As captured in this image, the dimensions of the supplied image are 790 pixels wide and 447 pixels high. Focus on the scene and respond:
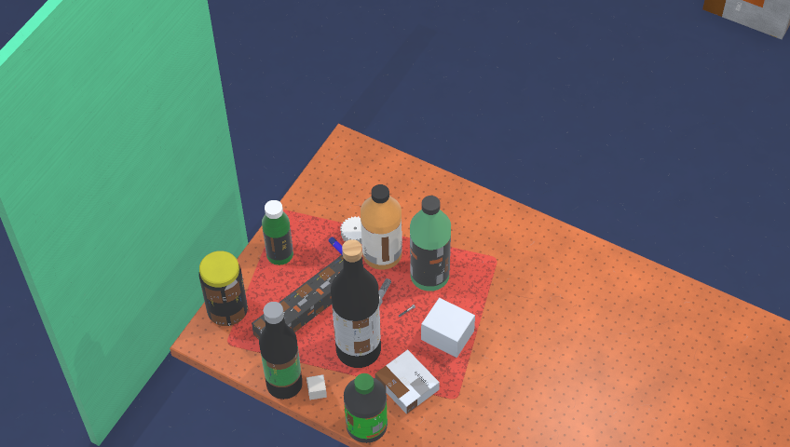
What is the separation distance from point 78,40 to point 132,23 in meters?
0.150

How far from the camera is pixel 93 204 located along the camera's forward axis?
2599mm

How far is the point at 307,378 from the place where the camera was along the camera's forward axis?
93.90 inches

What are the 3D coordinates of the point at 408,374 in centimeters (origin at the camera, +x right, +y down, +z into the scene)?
(2.2, 24.8, 238.8)

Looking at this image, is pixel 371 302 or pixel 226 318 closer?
pixel 371 302

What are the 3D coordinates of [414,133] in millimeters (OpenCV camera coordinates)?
(46, -216, 3508)

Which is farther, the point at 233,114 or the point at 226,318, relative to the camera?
the point at 233,114

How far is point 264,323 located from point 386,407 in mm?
271

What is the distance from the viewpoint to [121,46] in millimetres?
2463

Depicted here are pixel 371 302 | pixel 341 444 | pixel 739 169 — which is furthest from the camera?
pixel 739 169

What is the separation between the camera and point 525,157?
3462 mm

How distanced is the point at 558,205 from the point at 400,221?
996 mm

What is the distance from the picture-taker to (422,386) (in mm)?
2374

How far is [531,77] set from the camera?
11.828 ft

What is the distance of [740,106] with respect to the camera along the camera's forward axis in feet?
11.627

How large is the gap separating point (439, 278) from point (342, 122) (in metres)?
1.116

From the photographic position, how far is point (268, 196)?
11.175ft
